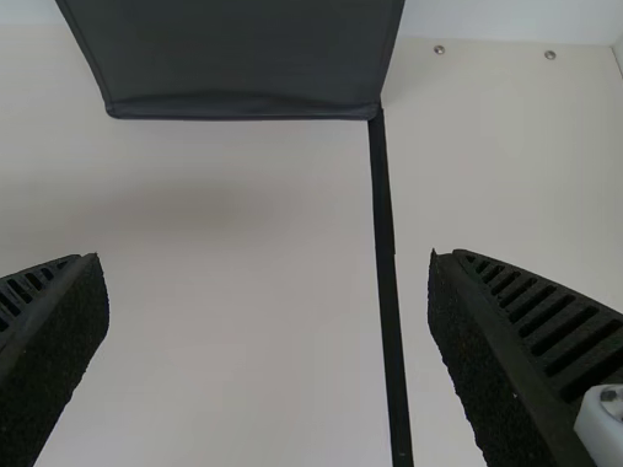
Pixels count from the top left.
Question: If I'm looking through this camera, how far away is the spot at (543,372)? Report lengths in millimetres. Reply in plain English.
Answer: In this image, the depth of the spot at (543,372) is roughly 76 mm.

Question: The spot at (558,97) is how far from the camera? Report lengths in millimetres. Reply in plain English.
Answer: The range from the camera to the spot at (558,97) is 576 mm.

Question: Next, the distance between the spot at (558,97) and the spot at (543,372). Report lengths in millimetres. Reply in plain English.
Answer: The vector from the spot at (558,97) to the spot at (543,372) has a length of 592 mm.

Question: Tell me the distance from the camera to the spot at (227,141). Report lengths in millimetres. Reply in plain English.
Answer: In this image, the depth of the spot at (227,141) is roughly 517 mm.

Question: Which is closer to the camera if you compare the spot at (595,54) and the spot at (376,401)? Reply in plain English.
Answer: The nearer to the camera, of the spot at (595,54) and the spot at (376,401), is the spot at (376,401).

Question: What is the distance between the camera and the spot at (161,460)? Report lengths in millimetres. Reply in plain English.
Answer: The image puts the spot at (161,460) at a depth of 382 mm.

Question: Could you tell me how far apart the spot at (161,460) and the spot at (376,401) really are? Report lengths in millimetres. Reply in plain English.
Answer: In the real scene, the spot at (161,460) and the spot at (376,401) are separated by 183 mm, point to point.

